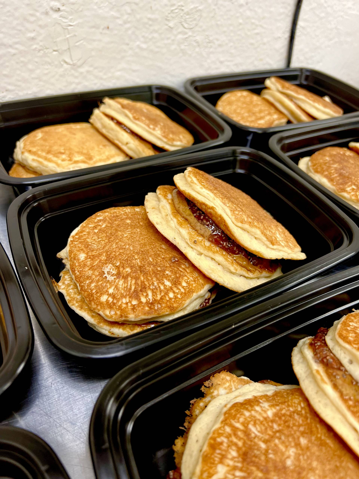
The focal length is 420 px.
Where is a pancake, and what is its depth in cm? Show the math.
Location: (132, 269)
Opposite edges: (70, 234), (199, 305)
Span in the image = √((199 − 70)² + (305 − 234)²) = 147 px
True span ≈ 8.9 cm
Distance from the camera = focal length × true span ÷ span in the image = 420 × 8.9 ÷ 147 = 25.4 cm
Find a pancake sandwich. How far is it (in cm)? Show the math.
Location: (220, 230)
Opposite edges: (149, 193), (279, 266)
Span in the image = √((279 − 149)² + (266 − 193)²) = 149 px
True span ≈ 9.4 cm
Distance from the camera = focal length × true span ÷ span in the image = 420 × 9.4 ÷ 149 = 26.5 cm
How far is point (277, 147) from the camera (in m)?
0.350
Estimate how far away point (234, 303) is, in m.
0.221
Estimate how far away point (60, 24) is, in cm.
34.0
